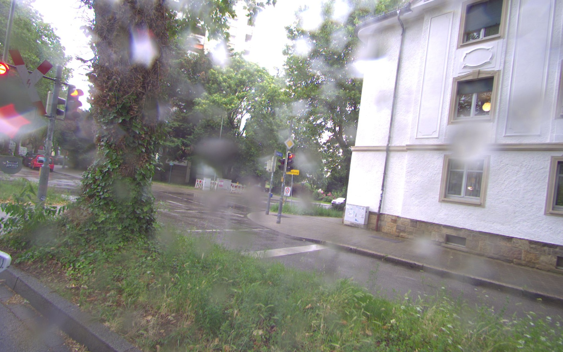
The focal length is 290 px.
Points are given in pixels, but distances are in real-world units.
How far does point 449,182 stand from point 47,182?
13046 mm

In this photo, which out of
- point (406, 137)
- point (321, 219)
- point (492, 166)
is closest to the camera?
point (492, 166)

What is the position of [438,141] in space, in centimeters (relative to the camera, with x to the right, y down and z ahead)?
(629, -165, 1171)

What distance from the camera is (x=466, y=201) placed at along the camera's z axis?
35.1 ft

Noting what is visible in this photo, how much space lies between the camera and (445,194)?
11402 mm

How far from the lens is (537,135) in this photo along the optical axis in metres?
9.47

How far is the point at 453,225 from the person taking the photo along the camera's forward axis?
434 inches

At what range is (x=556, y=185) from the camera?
360 inches

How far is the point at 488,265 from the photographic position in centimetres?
884

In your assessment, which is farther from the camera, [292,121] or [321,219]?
[321,219]

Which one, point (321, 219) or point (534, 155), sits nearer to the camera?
point (534, 155)

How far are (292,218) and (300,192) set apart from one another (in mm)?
39531

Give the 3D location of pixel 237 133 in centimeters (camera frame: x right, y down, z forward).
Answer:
(-514, -550, 3318)

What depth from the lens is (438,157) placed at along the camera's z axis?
11.6 meters

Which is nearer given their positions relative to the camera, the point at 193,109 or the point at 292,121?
the point at 292,121

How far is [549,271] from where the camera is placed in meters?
8.89

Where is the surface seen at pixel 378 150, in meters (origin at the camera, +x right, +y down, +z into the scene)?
(4.59, -1.55, 13.87)

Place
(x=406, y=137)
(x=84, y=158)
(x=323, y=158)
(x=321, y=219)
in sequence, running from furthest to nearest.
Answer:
(x=84, y=158) → (x=323, y=158) → (x=321, y=219) → (x=406, y=137)

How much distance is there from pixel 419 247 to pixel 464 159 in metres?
3.75

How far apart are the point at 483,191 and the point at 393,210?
3.62 m

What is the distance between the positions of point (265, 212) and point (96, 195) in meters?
14.5

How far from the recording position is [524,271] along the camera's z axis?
8.58 m

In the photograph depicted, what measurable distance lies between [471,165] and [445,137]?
1.43 m
